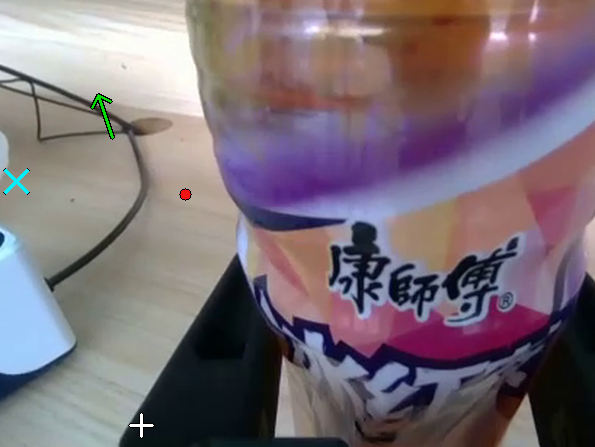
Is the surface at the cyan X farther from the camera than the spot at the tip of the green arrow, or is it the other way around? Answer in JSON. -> {"answer": "spot at the tip of the green arrow"}
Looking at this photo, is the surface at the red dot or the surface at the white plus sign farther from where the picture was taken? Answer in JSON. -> {"answer": "surface at the red dot"}
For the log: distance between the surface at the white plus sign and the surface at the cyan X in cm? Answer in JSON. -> {"answer_cm": 42.0}
